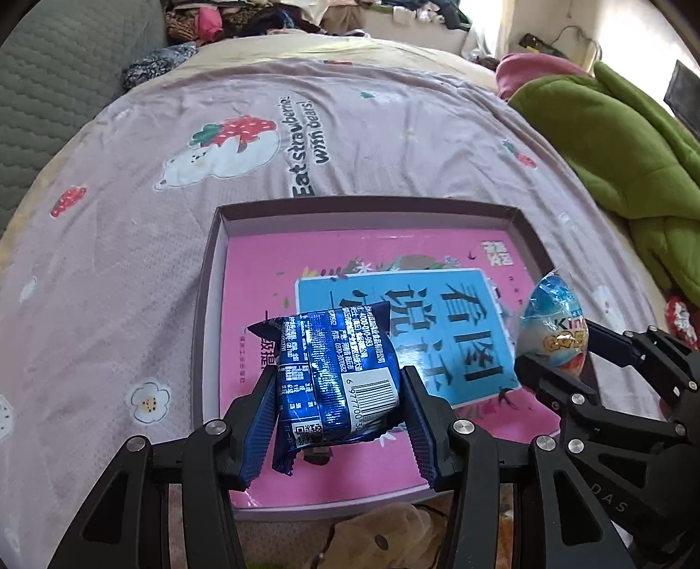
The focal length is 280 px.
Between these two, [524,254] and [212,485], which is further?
[524,254]

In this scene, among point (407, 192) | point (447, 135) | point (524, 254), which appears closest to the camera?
point (524, 254)

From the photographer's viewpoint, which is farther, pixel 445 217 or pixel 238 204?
pixel 445 217

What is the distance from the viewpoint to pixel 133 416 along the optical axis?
13.7 cm

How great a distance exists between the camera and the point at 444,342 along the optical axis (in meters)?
0.202

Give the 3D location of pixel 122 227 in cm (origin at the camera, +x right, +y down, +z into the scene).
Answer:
(-23.4, -6.3, 22.0)

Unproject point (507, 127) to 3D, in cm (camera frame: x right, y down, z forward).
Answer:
(31.9, -32.2, 45.0)

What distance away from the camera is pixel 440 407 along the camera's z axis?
0.087m

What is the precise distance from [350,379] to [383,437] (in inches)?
3.36

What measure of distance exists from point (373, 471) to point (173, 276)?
0.208 metres

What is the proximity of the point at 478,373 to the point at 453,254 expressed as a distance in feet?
0.363

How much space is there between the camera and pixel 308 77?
1.507ft

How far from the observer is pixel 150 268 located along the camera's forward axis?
202mm

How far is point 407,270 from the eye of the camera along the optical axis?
23.3 cm

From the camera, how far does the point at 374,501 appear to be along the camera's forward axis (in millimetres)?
130

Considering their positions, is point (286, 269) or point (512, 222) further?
point (512, 222)

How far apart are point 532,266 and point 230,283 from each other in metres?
0.283

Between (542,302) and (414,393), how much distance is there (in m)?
0.095

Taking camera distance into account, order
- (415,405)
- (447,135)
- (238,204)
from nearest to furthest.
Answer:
1. (415,405)
2. (238,204)
3. (447,135)

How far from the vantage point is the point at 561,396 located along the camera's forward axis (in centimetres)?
10.0

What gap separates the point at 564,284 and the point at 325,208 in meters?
0.191

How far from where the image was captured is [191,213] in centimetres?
23.9

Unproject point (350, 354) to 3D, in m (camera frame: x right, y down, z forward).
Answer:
(0.000, 0.028, 0.111)
